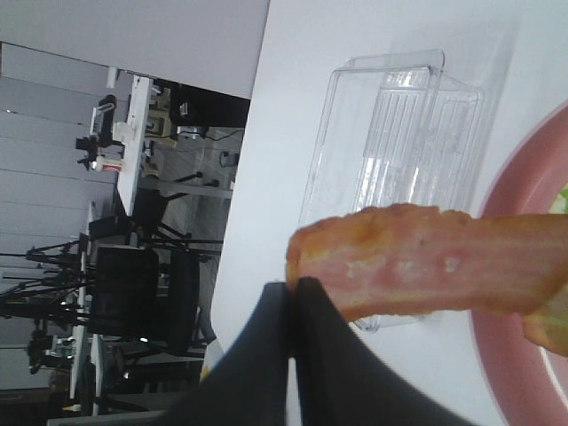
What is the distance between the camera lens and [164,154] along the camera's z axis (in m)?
4.616

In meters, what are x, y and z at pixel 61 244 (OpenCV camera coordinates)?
(-1.734, 0.372, 3.489)

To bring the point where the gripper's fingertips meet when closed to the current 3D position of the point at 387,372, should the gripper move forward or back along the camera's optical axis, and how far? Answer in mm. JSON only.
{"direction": "back", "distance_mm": 46}

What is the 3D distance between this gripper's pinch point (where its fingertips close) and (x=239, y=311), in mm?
558

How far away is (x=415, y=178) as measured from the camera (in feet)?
1.144

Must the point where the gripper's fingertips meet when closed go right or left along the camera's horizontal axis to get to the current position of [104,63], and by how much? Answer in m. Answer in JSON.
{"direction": "left", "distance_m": 0.266}

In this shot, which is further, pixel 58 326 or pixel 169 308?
pixel 58 326

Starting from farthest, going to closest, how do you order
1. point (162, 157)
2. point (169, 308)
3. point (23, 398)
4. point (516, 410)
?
point (162, 157) → point (23, 398) → point (169, 308) → point (516, 410)

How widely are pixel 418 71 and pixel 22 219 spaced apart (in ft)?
12.566

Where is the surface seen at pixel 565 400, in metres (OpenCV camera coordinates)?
(0.142, 0.103, 0.225)

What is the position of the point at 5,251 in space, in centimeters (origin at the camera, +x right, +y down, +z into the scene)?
(-214.4, 42.2, 345.4)

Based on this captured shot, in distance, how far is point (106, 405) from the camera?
205.6 centimetres

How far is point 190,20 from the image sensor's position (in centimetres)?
69.1

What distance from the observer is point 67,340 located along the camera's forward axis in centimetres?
261.5

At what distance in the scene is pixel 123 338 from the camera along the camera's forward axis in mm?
2254

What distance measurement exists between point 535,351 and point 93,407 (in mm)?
2223

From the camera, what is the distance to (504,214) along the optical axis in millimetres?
258

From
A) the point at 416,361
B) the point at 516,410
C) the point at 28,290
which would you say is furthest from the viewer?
the point at 28,290

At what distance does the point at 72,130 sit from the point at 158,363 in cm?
217.6

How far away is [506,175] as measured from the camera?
0.824 ft

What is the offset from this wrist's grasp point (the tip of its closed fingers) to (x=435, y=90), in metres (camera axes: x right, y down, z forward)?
(0.098, -0.101, 0.171)

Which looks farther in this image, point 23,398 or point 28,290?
point 23,398

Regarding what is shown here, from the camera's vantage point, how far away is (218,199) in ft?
10.543

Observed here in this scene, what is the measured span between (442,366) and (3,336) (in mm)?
3711

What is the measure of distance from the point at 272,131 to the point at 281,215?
0.134 m

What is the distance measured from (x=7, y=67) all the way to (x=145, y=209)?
5.487 ft

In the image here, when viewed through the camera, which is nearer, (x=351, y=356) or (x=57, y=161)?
(x=351, y=356)
